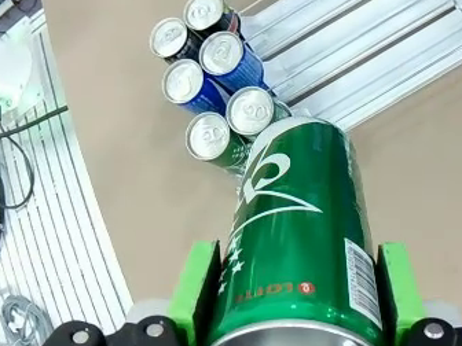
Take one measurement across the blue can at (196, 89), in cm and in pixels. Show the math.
Physical size ~ 4.5 cm
Endpoints: (178, 105), (209, 78)
Size in the image = sqrt((209 - 178)**2 + (105 - 78)**2) = 41 px
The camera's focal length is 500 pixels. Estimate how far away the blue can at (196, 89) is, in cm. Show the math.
Depth = focal length * physical size / size in the image = 500 * 4.5 / 41 = 54.9 cm
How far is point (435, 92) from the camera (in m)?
0.60
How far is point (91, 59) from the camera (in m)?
0.77
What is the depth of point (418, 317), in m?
0.11
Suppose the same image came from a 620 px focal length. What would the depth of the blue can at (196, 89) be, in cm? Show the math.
Depth = focal length * physical size / size in the image = 620 * 4.5 / 41 = 68.0 cm
